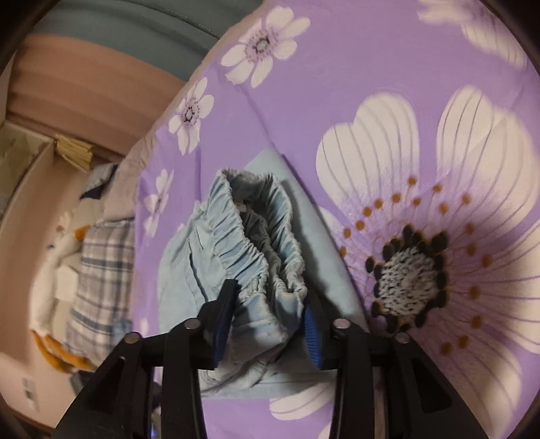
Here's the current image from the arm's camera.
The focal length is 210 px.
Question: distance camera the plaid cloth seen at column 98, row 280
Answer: Seen from the camera, the plaid cloth seen at column 98, row 280 lies at a depth of 67.6 centimeters.

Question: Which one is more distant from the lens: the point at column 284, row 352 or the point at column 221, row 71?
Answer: Of the two, the point at column 284, row 352 and the point at column 221, row 71, the farther is the point at column 221, row 71.

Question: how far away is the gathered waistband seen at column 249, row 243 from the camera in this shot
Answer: The range from the camera to the gathered waistband seen at column 249, row 243 is 11.3 centimeters.

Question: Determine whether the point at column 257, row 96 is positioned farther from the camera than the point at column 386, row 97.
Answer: Yes

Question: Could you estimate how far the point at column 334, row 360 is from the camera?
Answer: From where the picture was taken, the point at column 334, row 360 is about 6.4 centimeters away.

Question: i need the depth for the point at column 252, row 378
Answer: Seen from the camera, the point at column 252, row 378 lies at a depth of 10.9 centimeters.

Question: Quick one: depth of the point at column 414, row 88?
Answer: The point at column 414, row 88 lies at roughly 9.7 centimeters from the camera.

